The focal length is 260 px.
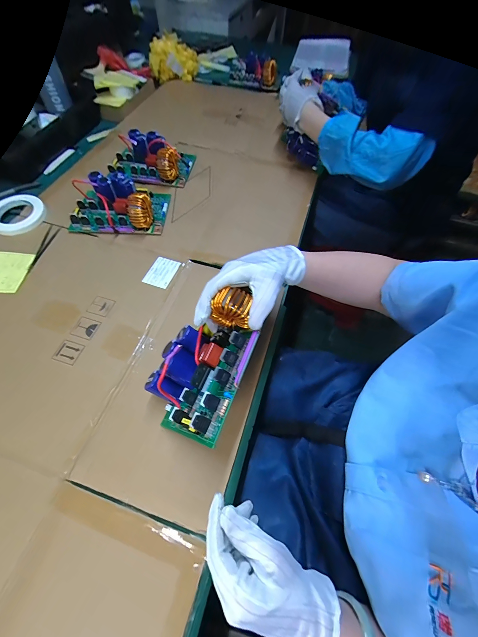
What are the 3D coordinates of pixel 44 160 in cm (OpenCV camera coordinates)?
(-49.7, -40.4, 66.5)

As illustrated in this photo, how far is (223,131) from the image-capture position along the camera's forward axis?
2.315ft

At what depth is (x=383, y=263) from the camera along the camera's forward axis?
0.41 metres

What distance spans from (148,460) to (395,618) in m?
0.30

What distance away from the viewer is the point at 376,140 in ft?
1.68

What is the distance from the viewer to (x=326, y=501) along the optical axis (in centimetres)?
37.9

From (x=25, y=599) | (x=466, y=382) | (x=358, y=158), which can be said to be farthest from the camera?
(x=358, y=158)

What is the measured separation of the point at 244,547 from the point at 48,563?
23.8 centimetres

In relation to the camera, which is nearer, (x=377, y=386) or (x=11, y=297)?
(x=377, y=386)

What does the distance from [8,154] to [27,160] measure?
0.133 feet

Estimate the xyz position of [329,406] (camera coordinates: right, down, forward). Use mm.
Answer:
(162, 158, 466)

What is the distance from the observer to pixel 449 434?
0.762ft

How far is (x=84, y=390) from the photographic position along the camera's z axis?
0.39m

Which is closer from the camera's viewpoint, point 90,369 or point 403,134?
point 90,369

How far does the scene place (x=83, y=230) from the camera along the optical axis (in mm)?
552

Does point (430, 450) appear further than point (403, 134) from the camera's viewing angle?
No

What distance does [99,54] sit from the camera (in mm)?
840

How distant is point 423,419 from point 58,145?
974 millimetres

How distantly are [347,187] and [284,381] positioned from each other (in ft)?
1.87

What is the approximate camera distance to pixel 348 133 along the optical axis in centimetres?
49.8

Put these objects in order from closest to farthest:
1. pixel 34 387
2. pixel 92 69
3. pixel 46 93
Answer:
1. pixel 34 387
2. pixel 46 93
3. pixel 92 69

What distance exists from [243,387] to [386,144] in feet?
1.77

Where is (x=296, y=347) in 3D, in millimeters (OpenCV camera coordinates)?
(266, 132, 1201)
